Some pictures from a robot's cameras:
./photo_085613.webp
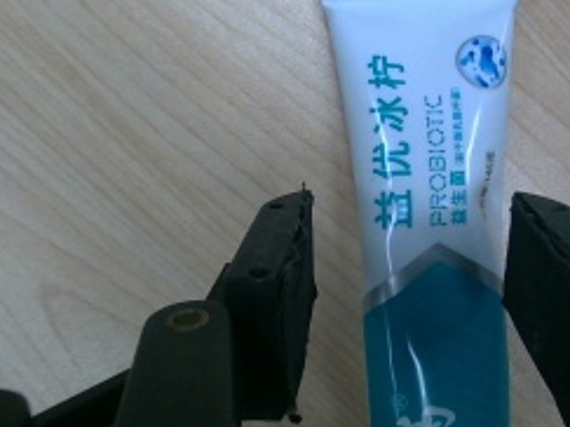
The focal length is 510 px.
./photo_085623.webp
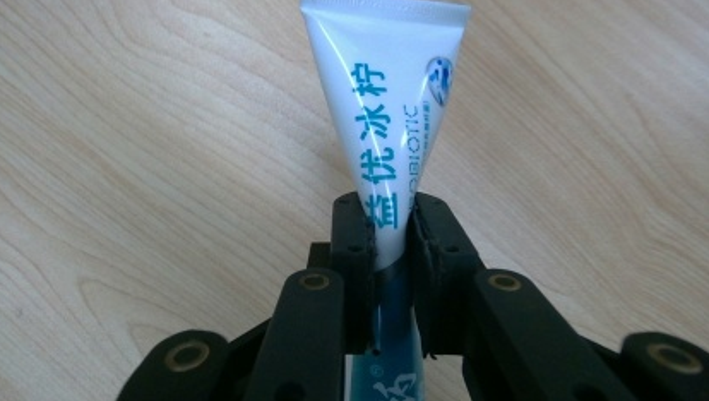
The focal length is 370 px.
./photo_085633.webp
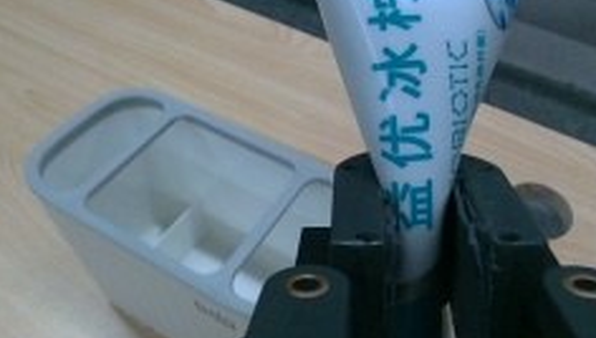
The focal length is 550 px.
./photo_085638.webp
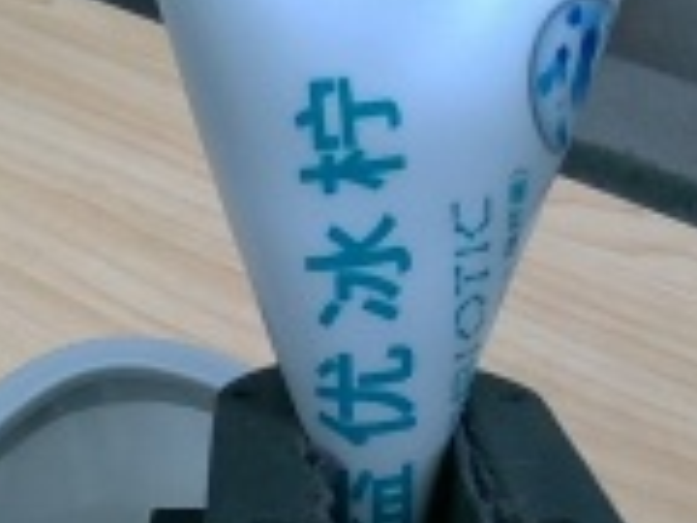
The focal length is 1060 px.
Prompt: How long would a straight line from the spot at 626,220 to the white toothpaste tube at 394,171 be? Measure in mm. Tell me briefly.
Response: I'd say 285mm.

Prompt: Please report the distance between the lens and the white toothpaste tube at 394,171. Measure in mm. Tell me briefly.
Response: Estimated at 79mm.

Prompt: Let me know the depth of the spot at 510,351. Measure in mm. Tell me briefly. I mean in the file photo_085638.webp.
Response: 307mm.

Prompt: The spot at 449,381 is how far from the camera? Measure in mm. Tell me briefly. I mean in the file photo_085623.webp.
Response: Close to 165mm.

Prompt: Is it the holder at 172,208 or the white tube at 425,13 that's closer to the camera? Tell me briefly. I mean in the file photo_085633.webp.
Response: It's the white tube.

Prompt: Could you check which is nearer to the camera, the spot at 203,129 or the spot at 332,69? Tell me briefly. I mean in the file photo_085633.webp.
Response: The spot at 203,129, it seems.

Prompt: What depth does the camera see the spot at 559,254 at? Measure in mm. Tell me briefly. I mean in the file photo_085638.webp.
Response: I'd say 337mm.

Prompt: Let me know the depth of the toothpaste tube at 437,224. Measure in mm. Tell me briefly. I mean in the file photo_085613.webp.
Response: 105mm or so.

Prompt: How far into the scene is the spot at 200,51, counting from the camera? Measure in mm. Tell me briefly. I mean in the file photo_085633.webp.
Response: Somewhere near 486mm.

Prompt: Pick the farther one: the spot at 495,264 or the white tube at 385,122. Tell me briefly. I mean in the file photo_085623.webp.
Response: I think the spot at 495,264.

